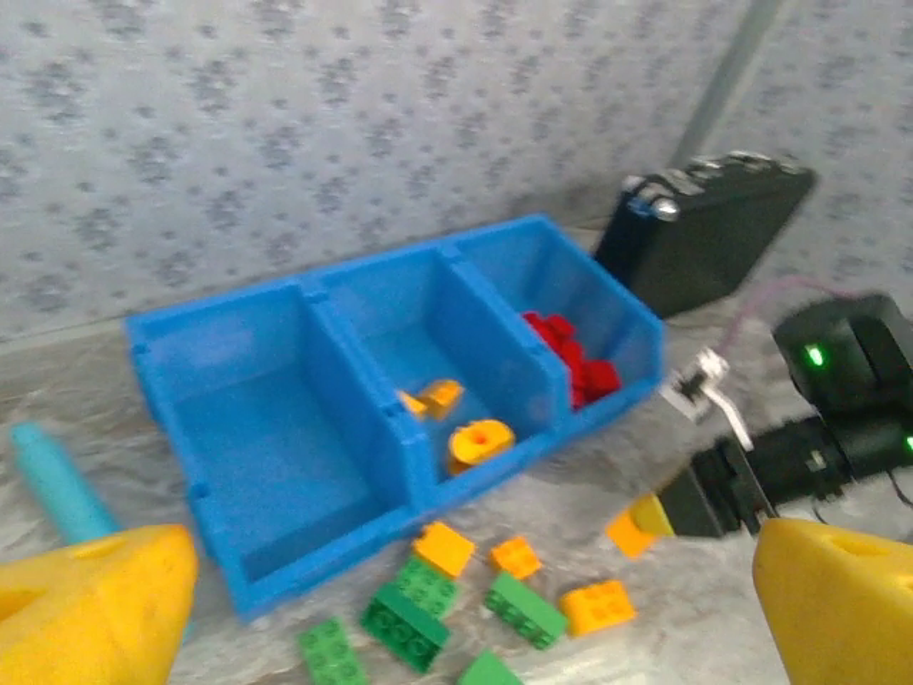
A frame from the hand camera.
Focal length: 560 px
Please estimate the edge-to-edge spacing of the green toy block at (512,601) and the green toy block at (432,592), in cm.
2.3
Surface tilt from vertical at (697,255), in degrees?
0
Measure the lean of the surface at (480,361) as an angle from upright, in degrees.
1
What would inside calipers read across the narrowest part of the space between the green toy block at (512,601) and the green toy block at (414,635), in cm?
4.6
